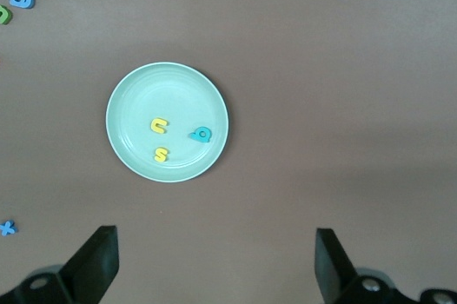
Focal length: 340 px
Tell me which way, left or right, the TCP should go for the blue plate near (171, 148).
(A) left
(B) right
(A) left
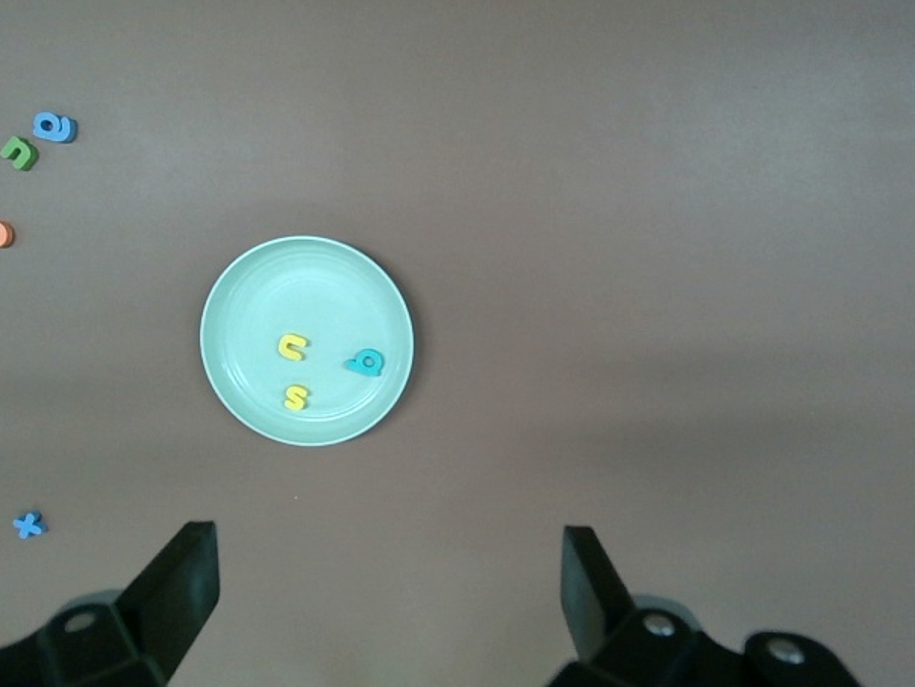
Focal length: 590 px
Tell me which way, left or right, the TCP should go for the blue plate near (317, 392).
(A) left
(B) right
(A) left
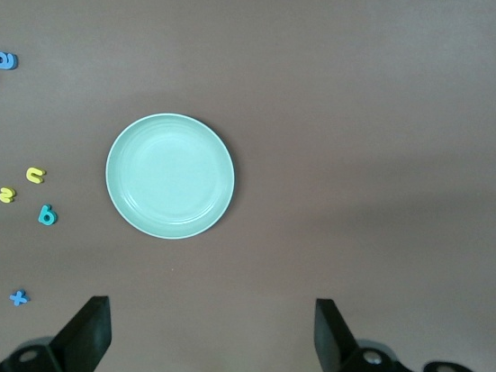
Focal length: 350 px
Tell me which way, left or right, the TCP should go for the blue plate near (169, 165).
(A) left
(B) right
(A) left
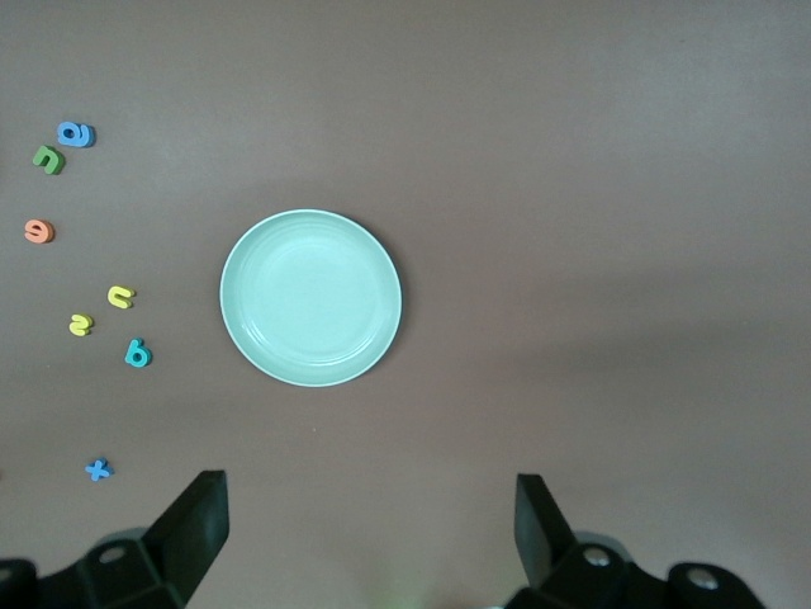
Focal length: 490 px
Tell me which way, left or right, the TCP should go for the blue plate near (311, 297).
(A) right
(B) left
(B) left
